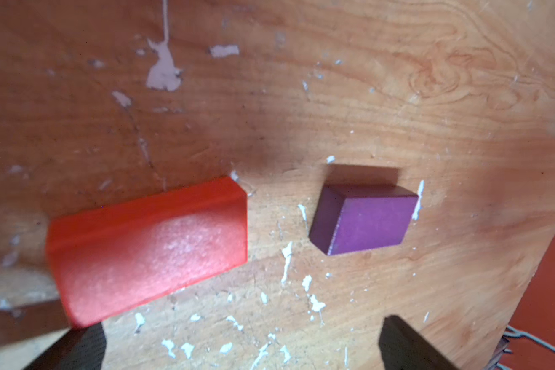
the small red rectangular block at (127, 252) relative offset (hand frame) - Left: 33 mm; up: 30 mm; forward: 2 mm.
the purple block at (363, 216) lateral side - Right.
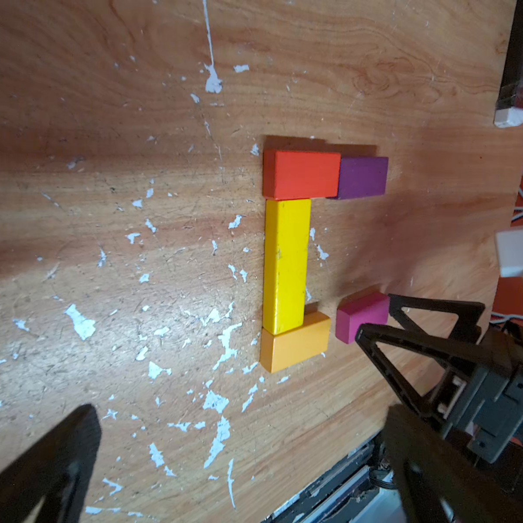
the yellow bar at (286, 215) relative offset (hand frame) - Right: 31 mm; up: 22 mm; forward: 121 mm.
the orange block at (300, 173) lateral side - Right.
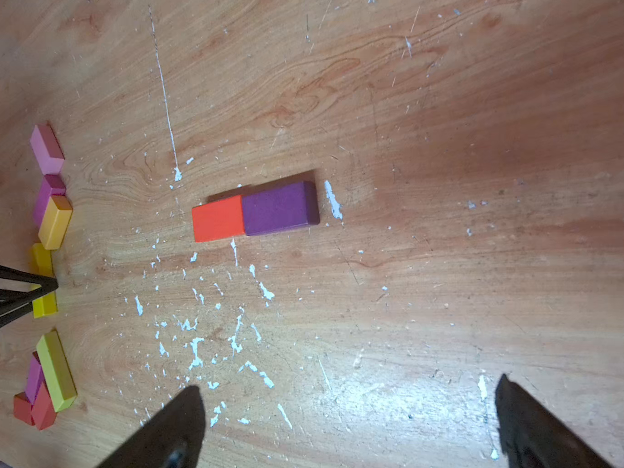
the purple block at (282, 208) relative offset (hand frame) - Left: 51 mm; up: 0 mm; forward: 139 mm.
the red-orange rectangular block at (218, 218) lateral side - Left.
